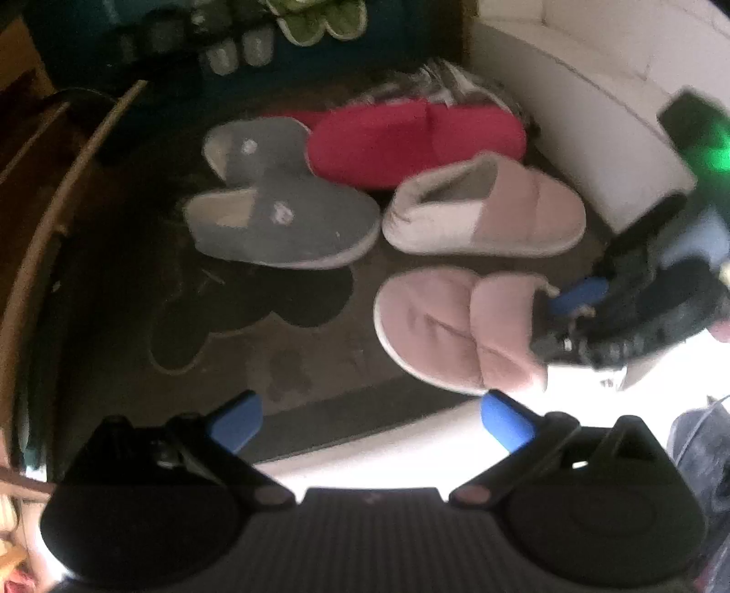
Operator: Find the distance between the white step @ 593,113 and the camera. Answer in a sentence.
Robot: The distance from the camera to the white step @ 593,113 comes out to 33.1cm.
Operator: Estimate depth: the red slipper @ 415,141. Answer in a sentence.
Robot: The red slipper @ 415,141 sits 34.8cm from the camera.
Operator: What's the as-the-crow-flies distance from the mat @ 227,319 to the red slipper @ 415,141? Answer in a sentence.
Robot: The vector from the mat @ 227,319 to the red slipper @ 415,141 has a length of 30.2cm.
